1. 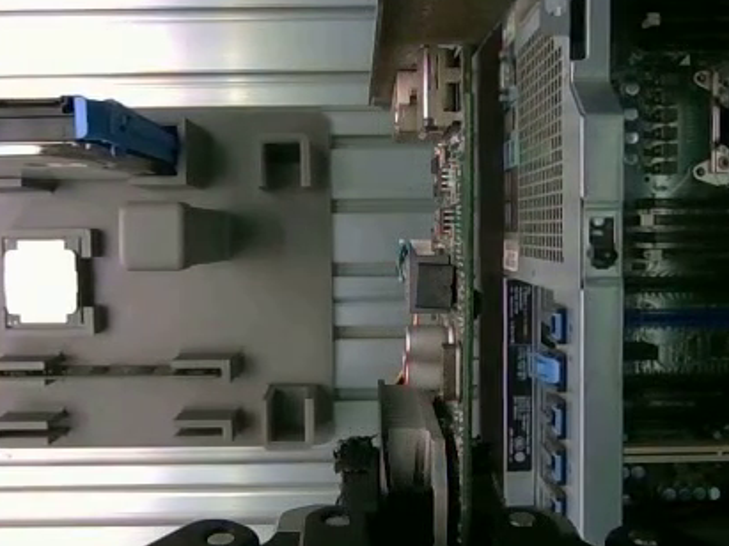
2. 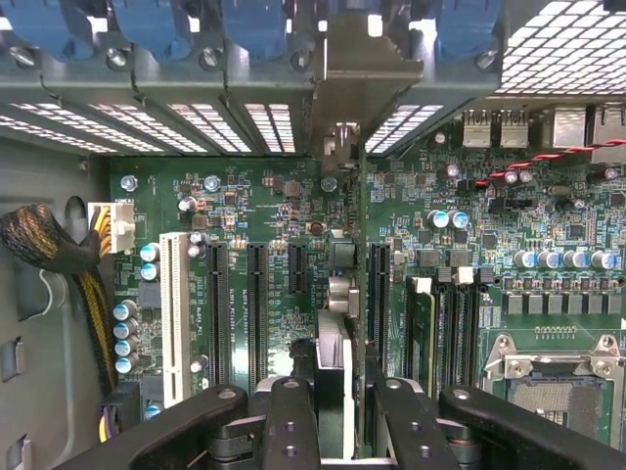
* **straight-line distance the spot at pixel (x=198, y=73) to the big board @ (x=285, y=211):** 113 millimetres.
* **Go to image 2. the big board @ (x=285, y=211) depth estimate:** 194 millimetres.
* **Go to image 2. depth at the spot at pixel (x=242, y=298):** 196 millimetres.
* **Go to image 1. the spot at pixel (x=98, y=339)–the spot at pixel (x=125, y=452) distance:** 76 millimetres.
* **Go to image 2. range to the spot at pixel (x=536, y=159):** 159 millimetres.
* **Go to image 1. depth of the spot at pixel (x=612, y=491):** 276 millimetres.
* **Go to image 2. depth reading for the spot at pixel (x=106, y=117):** 113 millimetres.
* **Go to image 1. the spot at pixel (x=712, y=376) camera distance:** 422 millimetres.
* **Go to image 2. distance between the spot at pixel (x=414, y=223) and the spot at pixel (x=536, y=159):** 61 millimetres.
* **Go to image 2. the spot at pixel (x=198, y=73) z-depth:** 84 millimetres.
